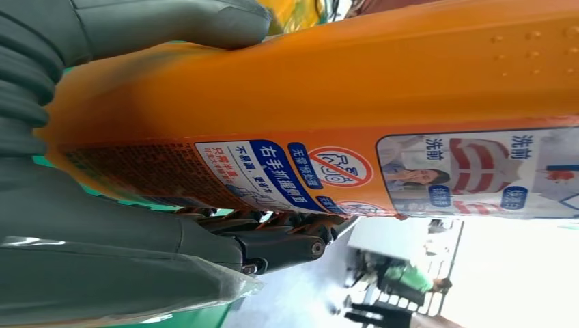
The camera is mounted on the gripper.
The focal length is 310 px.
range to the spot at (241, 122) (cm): 9.8
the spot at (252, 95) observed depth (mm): 94
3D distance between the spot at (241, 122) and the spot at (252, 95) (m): 0.010
